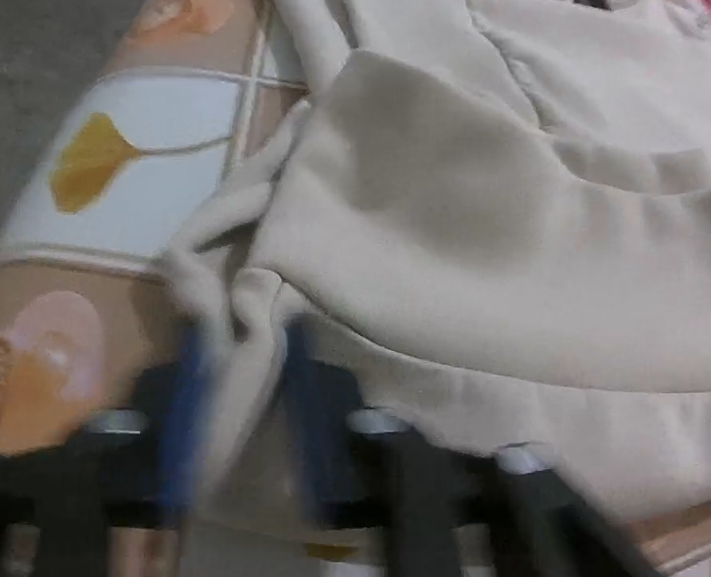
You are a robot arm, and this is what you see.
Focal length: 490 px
Is distance camera to the point at [244, 152] smaller than 33 centimetres? (Y/N)
Answer:
Y
Where along the depth axis is the point at [521, 316], counting from the camera? Write numbers in words.
Answer:
thirteen centimetres
Distance between the point at [541, 464] and the point at [336, 252] please
Write numbers in words.
Answer:
eight centimetres
How much distance separates the camera from the point at [336, 252]? Write numbers in words.
Answer:
thirteen centimetres
Give me the range from the camera to the point at [167, 48]. Write numbers in words.
Answer:
nineteen centimetres
what is distance of the point at [560, 435] to the camera
Write numbers in words.
Answer:
twelve centimetres
